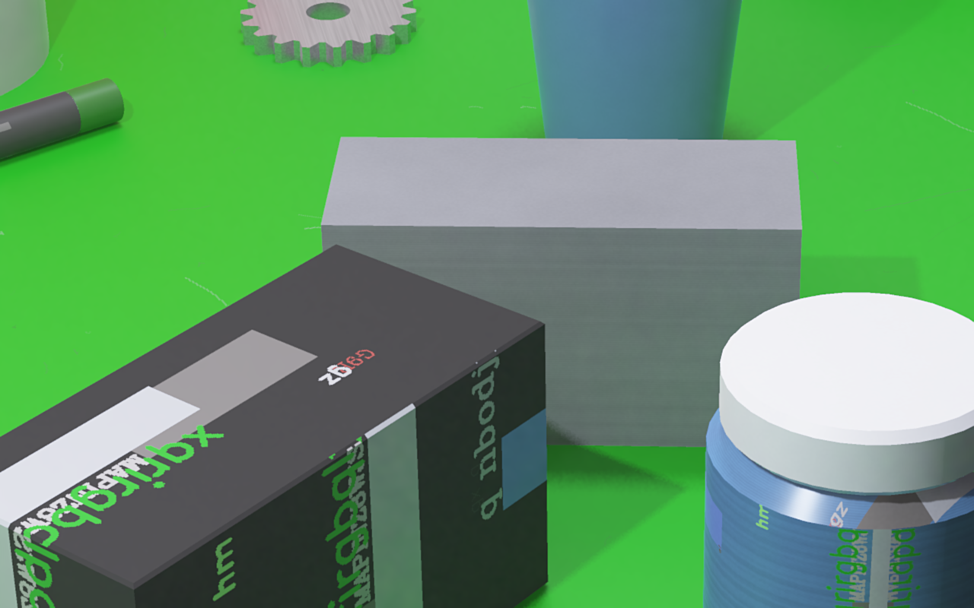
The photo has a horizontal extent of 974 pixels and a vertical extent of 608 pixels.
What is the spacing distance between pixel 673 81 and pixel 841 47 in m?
0.13

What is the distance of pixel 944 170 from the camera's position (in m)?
0.90

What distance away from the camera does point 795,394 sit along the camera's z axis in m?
0.59

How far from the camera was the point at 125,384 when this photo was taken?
658mm

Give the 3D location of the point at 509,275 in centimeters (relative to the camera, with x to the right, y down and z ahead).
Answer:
(0.6, -0.7, 74.7)

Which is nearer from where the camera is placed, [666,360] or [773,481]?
[773,481]

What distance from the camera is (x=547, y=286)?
2.454ft

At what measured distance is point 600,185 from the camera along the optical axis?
2.491 feet

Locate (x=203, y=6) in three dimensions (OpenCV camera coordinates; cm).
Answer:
(-9.8, -10.3, 102.5)

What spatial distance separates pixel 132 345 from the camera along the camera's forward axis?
0.82 metres

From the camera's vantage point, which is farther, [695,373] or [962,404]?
[695,373]

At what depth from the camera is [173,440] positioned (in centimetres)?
63.7

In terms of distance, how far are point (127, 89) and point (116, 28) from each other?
0.164ft

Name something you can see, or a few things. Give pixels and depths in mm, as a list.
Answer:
- gear [327, 29]: 988 mm

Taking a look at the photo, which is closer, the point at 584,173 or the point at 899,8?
the point at 584,173

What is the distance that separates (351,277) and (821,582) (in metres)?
0.16

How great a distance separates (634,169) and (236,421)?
6.52 inches

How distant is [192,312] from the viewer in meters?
0.84
